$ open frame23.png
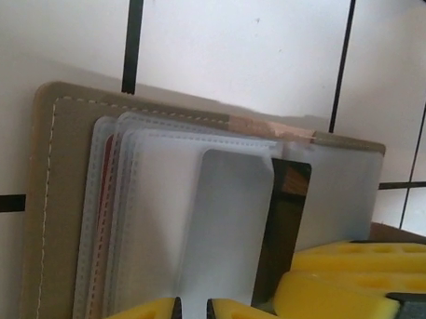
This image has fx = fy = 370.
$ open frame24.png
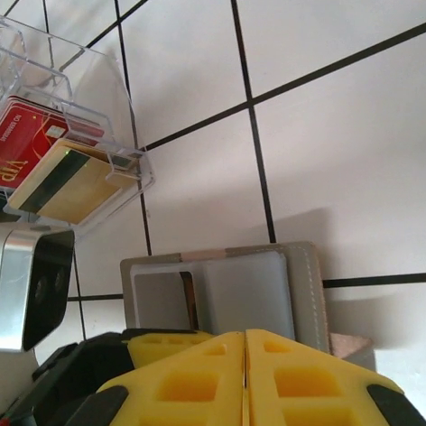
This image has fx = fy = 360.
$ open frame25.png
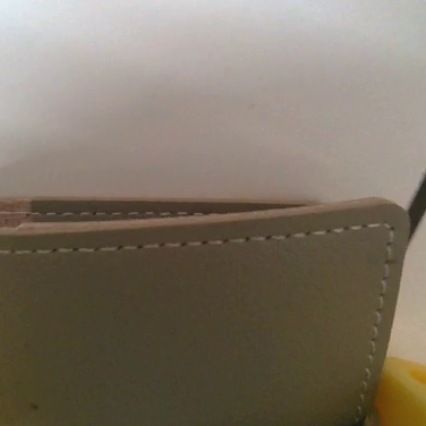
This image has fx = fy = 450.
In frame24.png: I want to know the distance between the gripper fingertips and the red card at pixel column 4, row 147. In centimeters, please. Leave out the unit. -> 21.1
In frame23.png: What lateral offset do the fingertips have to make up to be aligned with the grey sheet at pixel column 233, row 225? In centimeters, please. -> right: 1.2
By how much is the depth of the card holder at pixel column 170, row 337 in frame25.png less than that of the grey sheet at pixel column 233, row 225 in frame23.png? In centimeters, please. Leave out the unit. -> 4.3
